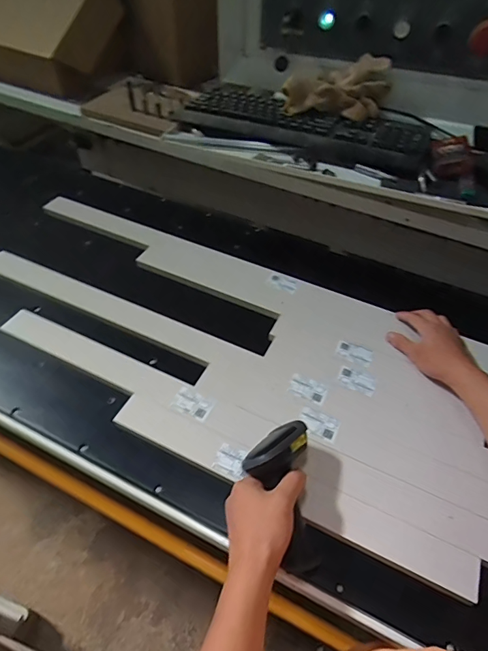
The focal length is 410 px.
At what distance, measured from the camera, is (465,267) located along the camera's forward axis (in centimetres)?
98.1

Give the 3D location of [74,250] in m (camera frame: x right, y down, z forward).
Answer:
(-0.337, -0.148, 0.813)

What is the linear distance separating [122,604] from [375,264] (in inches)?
50.03

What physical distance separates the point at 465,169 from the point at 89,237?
701mm

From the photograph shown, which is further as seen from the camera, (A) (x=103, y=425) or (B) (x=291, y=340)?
(B) (x=291, y=340)

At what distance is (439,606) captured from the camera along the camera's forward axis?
470 mm

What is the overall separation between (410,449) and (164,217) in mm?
700

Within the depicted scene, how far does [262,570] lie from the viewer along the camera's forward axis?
41.4cm

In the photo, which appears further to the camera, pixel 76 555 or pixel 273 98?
pixel 76 555

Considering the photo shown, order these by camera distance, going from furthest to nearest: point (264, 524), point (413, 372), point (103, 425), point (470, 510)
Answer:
1. point (413, 372)
2. point (103, 425)
3. point (470, 510)
4. point (264, 524)

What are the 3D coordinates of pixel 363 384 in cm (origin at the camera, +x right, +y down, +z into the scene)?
(18.5, 9.2, 63.8)

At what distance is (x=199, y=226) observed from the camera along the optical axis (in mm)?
943

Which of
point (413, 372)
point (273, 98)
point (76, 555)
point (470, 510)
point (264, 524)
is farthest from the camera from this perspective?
point (76, 555)

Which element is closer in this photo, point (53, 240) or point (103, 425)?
point (103, 425)

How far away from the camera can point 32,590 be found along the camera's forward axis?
1294mm

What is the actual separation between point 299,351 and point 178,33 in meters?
0.875

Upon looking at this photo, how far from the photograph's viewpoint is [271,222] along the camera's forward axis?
1.215 meters

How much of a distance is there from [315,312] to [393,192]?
0.777 ft

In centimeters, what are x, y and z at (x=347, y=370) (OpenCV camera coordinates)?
(16.5, 7.2, 65.4)

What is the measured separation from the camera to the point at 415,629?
0.451 meters

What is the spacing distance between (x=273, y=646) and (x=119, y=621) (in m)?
0.464

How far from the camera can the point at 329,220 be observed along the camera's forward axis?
3.381 ft

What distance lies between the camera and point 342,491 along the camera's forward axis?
1.733 feet
